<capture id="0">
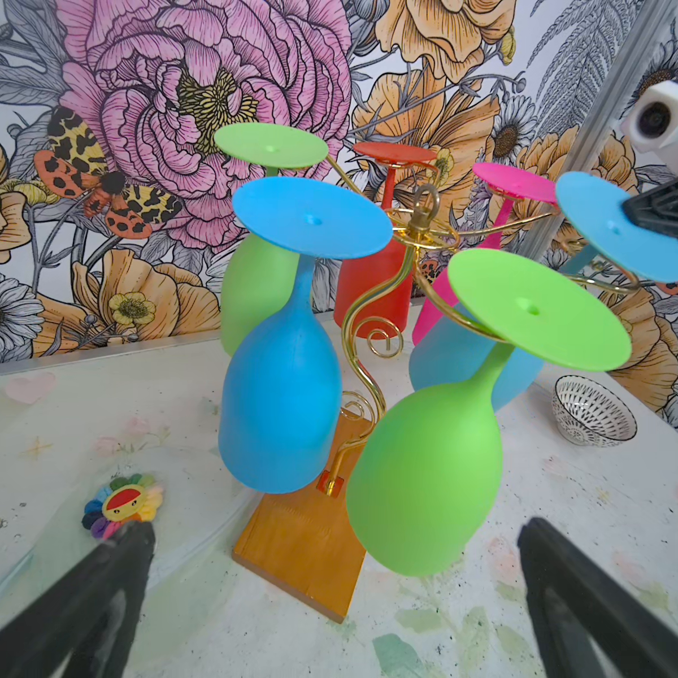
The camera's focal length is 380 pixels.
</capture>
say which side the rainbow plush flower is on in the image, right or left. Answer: left
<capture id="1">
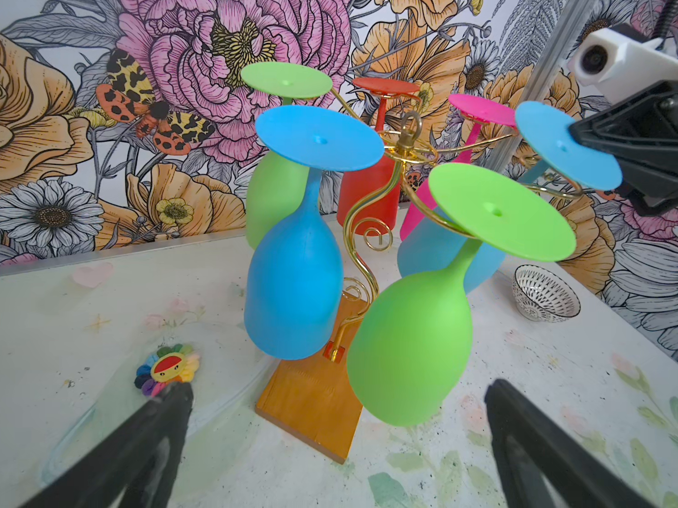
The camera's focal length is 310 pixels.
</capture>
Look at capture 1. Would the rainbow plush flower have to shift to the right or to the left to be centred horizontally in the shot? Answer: right
